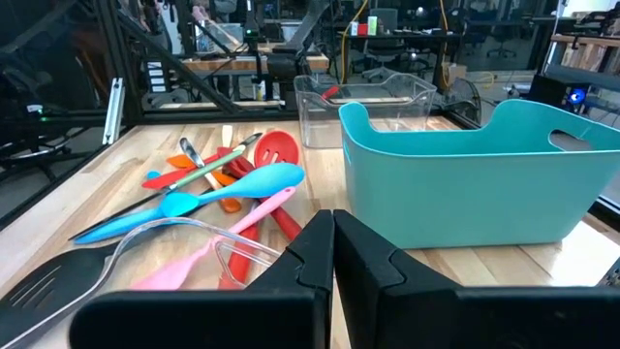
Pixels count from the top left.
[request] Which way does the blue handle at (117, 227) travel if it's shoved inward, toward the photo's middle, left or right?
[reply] right
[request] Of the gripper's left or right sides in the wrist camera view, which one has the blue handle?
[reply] left
